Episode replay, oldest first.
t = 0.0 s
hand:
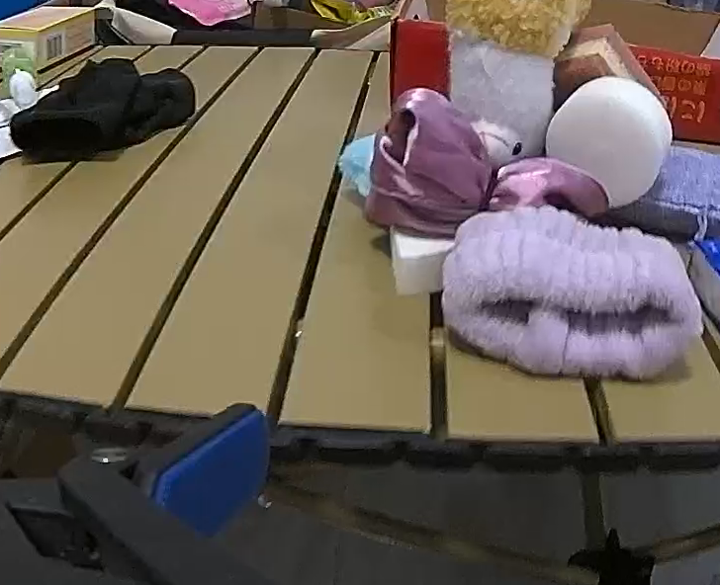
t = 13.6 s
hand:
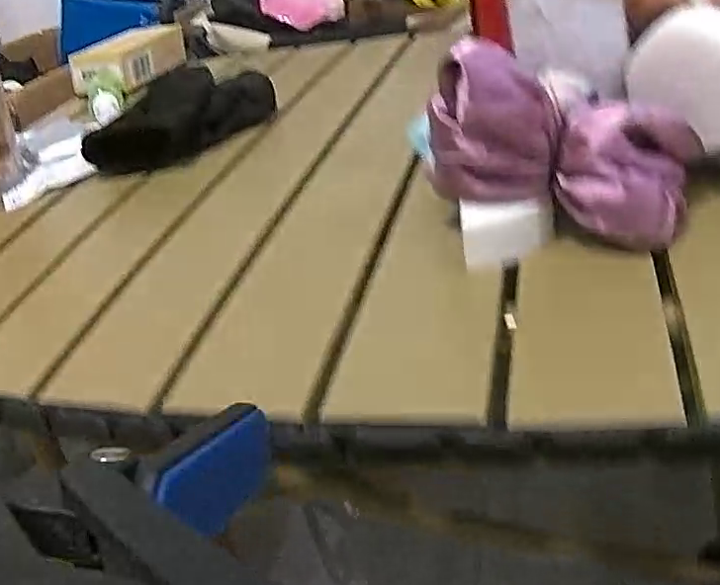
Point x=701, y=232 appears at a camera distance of 11.4in.
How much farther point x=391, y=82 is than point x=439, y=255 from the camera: 9.7in.
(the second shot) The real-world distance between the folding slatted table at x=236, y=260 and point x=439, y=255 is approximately 3.8in.
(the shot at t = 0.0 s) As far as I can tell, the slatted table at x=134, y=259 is 14.2in from the camera.
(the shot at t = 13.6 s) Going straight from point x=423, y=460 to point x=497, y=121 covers 5.1in.
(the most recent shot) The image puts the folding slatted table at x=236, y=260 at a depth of 13.5in.
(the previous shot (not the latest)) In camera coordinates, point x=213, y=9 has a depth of 34.0in.
